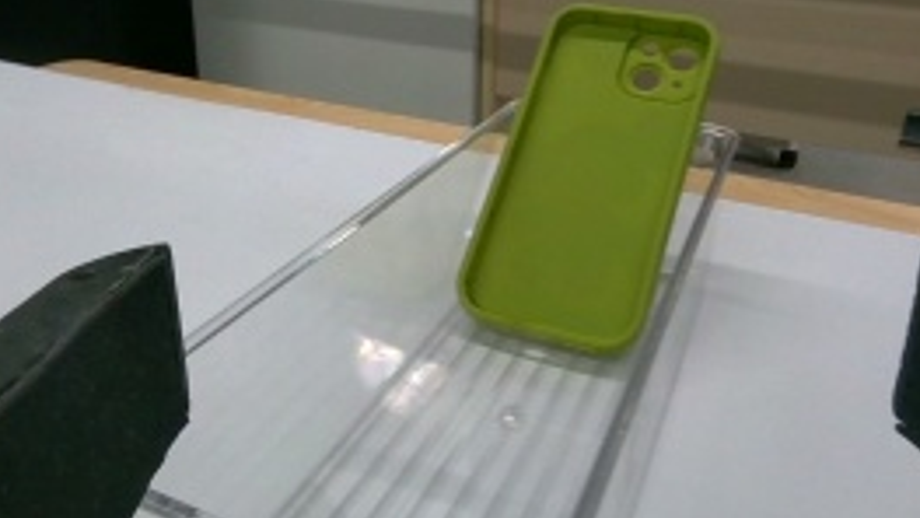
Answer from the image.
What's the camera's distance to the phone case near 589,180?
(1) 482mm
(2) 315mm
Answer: (2) 315mm
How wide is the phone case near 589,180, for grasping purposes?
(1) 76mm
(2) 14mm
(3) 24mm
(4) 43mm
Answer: (1) 76mm
